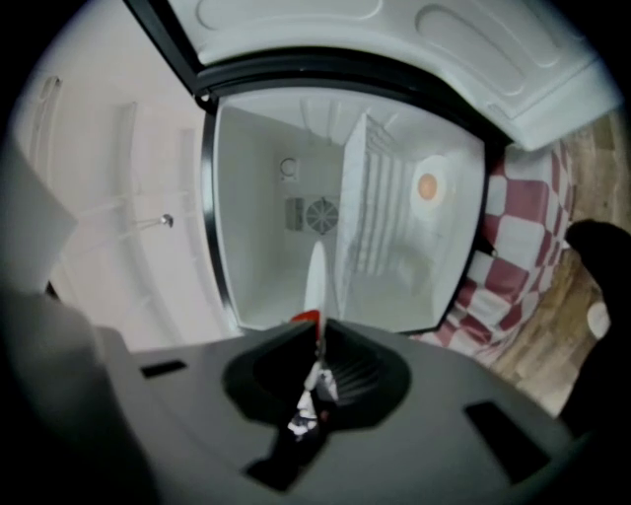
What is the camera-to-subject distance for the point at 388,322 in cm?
26.9

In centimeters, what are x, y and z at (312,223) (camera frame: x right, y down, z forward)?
(-1.7, -6.7, 38.2)

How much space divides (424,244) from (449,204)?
4.44 inches

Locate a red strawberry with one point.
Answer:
(307, 316)

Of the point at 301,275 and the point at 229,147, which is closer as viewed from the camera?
the point at 229,147

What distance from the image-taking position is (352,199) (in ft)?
0.771

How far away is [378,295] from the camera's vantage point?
1.149 ft

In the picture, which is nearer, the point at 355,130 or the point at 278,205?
the point at 355,130

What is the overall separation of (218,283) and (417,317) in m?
0.396

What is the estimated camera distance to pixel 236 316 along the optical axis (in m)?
0.237

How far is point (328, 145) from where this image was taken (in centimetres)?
29.9

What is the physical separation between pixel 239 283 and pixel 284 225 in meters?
0.202

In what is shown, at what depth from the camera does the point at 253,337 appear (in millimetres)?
70

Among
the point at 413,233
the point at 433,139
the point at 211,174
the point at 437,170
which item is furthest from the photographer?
the point at 413,233

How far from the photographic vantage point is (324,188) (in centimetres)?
36.0

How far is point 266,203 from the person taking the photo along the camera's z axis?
0.329m

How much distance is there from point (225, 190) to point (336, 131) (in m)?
0.217

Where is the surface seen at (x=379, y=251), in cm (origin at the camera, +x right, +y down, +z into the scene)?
(17.8, 0.6, 41.8)
